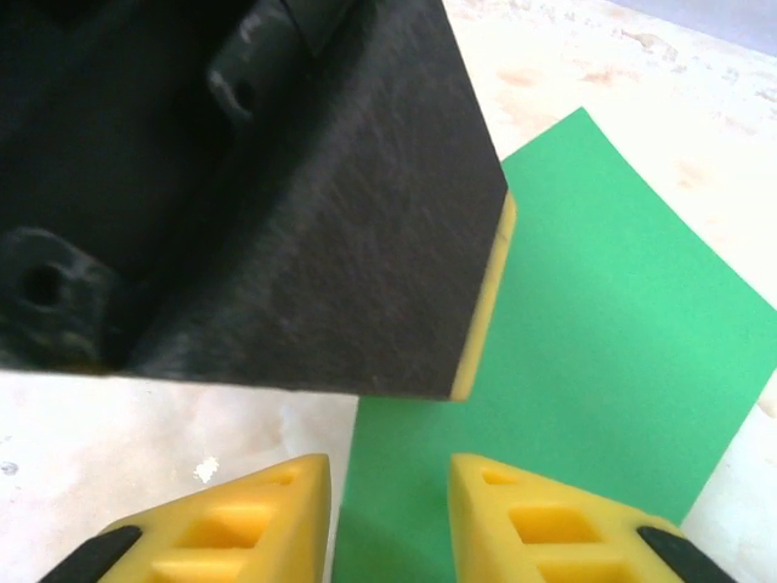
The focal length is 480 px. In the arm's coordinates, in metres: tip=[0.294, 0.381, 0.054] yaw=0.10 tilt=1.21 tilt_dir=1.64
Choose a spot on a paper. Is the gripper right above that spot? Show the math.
Paper: pixel (629, 355)
Spot straight below the gripper: (376, 547)
Error right in the picture ≈ 0.080 m
Error up in the picture ≈ 0.054 m
Picture right, in the arm's axes = (cos(yaw), sin(yaw)) = (cos(0.10), sin(0.10)) = (0.995, 0.100)
Picture up, in the arm's axes = (-sin(yaw), cos(yaw)) = (-0.100, 0.995)
Move = error right × picture right + error up × picture up = 0.080 × (0.995, 0.100) + 0.054 × (-0.100, 0.995) = (0.074, 0.062) m
Goal = tip + move = (0.294, 0.381) + (0.074, 0.062) = (0.368, 0.443) m
Length of the move = √(0.074² + 0.062²) = 0.097 m
Lined up (within 0.02 m)? 0.097 ≥ 0.02, so no
